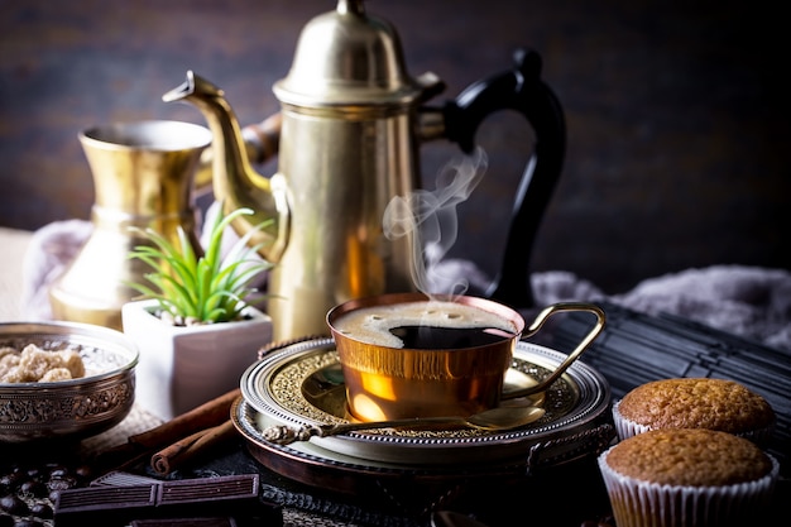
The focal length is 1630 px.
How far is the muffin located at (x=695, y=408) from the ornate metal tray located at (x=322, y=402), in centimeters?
About 16.9 centimeters.
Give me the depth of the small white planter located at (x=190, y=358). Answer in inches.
About 31.0 inches.
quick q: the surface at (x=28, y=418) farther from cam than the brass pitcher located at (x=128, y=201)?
Nope.
